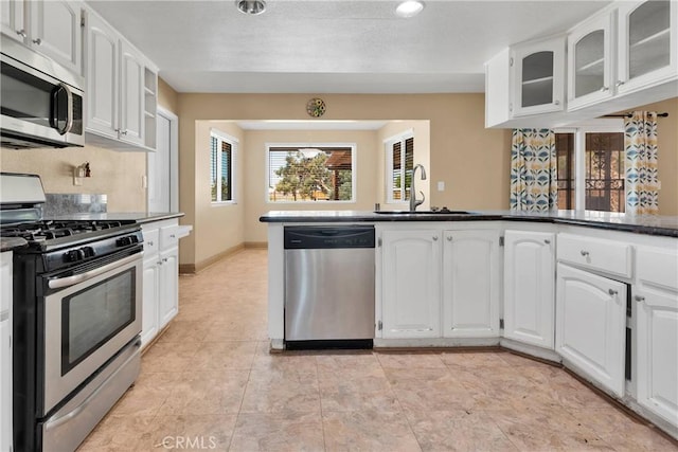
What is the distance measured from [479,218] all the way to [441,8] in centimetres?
131

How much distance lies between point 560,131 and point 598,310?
405 centimetres

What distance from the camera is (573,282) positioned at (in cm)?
223

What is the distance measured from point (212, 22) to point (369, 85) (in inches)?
104

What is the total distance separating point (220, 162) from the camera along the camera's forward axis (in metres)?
6.88

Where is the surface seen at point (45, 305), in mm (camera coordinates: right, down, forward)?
(-1001, 270, 1396)

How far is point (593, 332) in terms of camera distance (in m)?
2.07

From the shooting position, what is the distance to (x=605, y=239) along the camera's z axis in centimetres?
201

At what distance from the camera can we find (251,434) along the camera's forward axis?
1.73 metres

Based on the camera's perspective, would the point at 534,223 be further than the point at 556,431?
Yes

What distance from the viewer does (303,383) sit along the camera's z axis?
222cm

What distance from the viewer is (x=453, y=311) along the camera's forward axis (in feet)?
8.85

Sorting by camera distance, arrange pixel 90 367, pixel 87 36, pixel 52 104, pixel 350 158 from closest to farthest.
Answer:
pixel 90 367
pixel 52 104
pixel 87 36
pixel 350 158

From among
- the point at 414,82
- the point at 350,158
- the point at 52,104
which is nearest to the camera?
the point at 52,104

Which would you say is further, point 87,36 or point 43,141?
point 87,36

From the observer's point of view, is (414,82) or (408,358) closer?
(408,358)

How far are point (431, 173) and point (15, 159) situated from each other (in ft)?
14.3

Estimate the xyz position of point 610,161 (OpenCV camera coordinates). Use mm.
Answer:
(3557, -846, 5367)

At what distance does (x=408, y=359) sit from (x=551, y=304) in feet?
3.00

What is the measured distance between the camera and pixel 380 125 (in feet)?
25.0

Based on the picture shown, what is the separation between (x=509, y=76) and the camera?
3061 mm

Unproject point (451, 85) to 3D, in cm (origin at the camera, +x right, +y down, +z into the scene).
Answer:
(139, -174, 505)

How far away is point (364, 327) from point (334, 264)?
47 cm
